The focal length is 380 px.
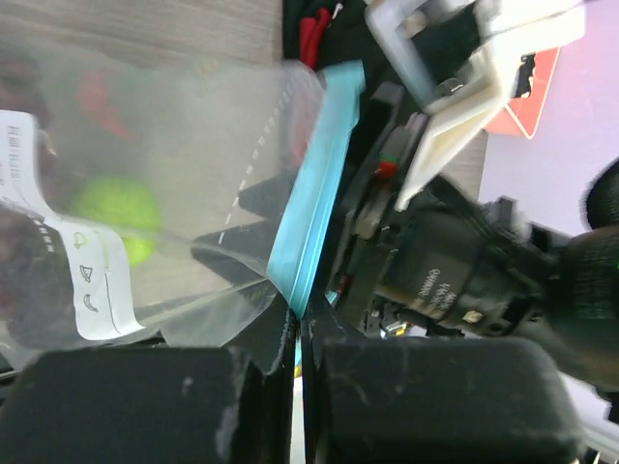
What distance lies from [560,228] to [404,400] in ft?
2.780

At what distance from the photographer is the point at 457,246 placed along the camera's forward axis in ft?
0.501

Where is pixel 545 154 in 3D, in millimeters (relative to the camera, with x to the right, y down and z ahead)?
(460, -157, 738)

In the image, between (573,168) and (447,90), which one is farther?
(573,168)

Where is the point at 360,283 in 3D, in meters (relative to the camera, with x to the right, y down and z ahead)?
(0.020, 0.020, 0.153)

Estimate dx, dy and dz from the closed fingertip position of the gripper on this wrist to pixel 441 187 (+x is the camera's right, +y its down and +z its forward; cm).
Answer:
(5.9, -3.8, 1.1)

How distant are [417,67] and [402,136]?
0.154ft

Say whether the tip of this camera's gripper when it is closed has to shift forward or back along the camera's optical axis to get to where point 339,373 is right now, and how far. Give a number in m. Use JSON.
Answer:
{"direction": "back", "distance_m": 0.116}

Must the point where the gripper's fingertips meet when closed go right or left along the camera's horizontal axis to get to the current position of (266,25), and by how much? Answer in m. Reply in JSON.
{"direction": "left", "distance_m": 0.041}

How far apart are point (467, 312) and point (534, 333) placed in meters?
0.026

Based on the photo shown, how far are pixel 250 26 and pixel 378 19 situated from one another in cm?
30.9

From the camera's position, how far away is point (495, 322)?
0.502 feet

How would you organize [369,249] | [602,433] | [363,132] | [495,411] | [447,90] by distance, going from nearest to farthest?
[495,411] → [447,90] → [369,249] → [363,132] → [602,433]

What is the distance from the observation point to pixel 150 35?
306mm

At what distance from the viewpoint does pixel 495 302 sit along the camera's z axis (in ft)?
0.492

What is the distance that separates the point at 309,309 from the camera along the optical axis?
0.105m

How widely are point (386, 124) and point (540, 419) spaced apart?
0.151 metres

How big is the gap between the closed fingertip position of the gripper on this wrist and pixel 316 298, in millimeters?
35

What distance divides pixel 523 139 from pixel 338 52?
1.862ft

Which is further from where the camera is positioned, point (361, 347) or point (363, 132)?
point (363, 132)

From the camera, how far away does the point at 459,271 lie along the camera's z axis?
15.2 centimetres

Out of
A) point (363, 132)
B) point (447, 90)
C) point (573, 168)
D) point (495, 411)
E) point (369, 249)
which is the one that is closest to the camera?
point (495, 411)

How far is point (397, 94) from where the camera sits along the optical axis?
0.576 ft

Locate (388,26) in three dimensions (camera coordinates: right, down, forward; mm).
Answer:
(21, -57, 103)

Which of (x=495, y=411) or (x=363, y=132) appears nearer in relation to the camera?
(x=495, y=411)

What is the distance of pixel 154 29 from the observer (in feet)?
1.008

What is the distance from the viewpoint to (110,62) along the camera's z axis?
29.0 centimetres
